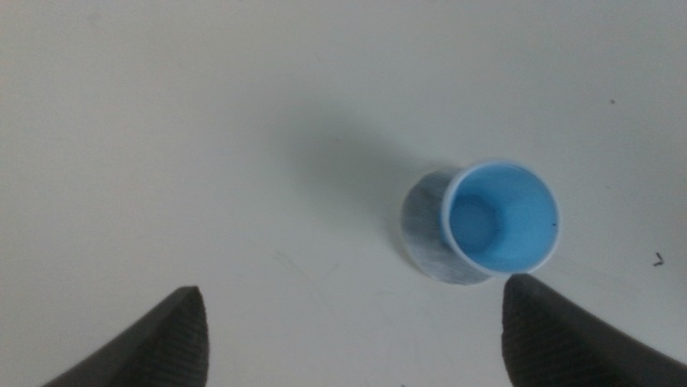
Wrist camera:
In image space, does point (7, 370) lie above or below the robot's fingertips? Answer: below
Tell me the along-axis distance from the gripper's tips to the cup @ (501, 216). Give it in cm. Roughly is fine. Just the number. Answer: 21
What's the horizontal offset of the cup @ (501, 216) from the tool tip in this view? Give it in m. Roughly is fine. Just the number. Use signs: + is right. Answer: 0.11
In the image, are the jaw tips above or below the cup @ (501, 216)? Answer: below
